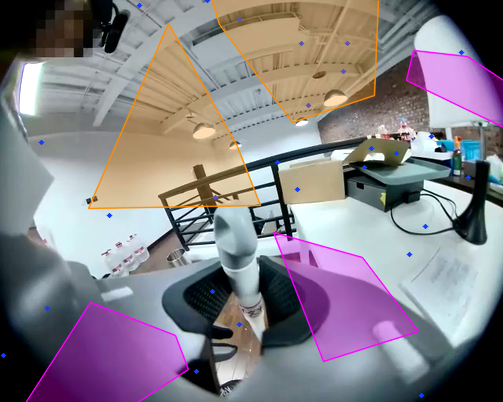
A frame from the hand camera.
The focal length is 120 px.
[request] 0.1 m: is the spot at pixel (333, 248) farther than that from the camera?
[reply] yep
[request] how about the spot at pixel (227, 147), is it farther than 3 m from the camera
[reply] yep
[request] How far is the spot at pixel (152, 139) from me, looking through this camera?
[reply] 2.44 m
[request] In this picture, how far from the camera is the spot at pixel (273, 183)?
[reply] 1.06 m
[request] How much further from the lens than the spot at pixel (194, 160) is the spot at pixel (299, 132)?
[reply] 1.07 m
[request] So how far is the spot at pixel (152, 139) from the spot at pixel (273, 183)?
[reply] 3.36 m
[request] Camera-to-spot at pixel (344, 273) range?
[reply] 0.13 m
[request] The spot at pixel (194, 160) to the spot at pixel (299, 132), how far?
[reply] 5.10 m
